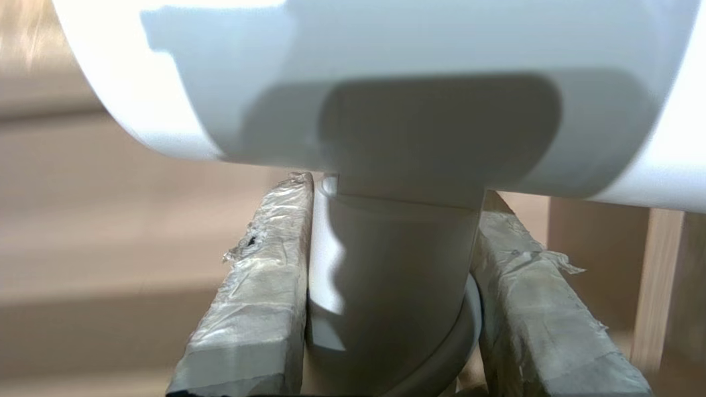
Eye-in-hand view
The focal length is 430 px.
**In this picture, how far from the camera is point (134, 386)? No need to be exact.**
It's 13 in away.

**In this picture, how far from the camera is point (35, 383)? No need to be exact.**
It's 13 in away.

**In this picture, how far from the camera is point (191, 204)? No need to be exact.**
It's 13 in away.

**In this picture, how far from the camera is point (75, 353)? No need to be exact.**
It's 13 in away.

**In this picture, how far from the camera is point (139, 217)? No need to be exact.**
It's 13 in away.

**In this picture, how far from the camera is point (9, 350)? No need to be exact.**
It's 14 in away.

